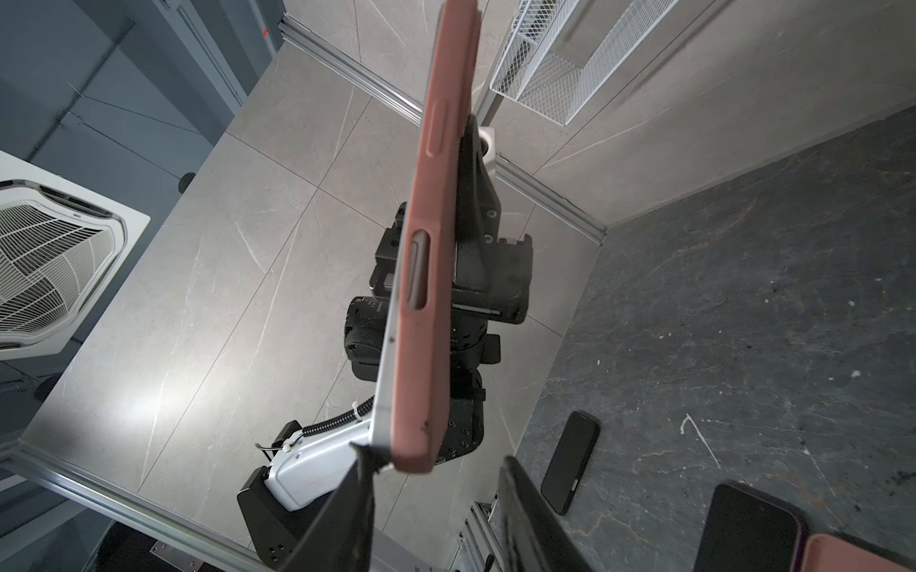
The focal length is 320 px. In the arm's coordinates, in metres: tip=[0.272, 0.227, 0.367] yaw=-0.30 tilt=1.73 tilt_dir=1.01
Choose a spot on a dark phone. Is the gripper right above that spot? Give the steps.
Dark phone: pixel (752, 533)
Where the gripper would land: below the picture
Gap right in the picture ≈ -0.007 m
Gap up in the picture ≈ 0.169 m
Picture right, in the arm's axes = (cos(yaw), sin(yaw)) = (cos(-0.30), sin(-0.30)) = (0.955, -0.296)
Picture up, in the arm's axes = (-sin(yaw), cos(yaw)) = (0.296, 0.955)
Move = gap right · picture right + gap up · picture up = -0.007 · (0.955, -0.296) + 0.169 · (0.296, 0.955) = (0.043, 0.163) m
New position = tip + move = (0.272, 0.227) + (0.043, 0.163) = (0.315, 0.390) m
Length of the move = √(0.043² + 0.163²) = 0.169 m
Lined up (within 0.02 m)? 0.169 ≥ 0.02, so no
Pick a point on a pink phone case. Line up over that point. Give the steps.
Pink phone case: pixel (427, 235)
Where the gripper would land: below the picture
Gap right in the picture ≈ 0.053 m
Gap up in the picture ≈ 0.005 m
Picture right, in the arm's axes = (cos(yaw), sin(yaw)) = (cos(-0.30), sin(-0.30)) = (0.955, -0.296)
Picture up, in the arm's axes = (-sin(yaw), cos(yaw)) = (0.296, 0.955)
Move = gap right · picture right + gap up · picture up = 0.053 · (0.955, -0.296) + 0.005 · (0.296, 0.955) = (0.052, -0.011) m
New position = tip + move = (0.272, 0.227) + (0.052, -0.011) = (0.324, 0.216) m
Length of the move = √(0.052² + (-0.011)²) = 0.053 m
Lined up before the move (within 0.02 m)? 0.053 ≥ 0.02, so no
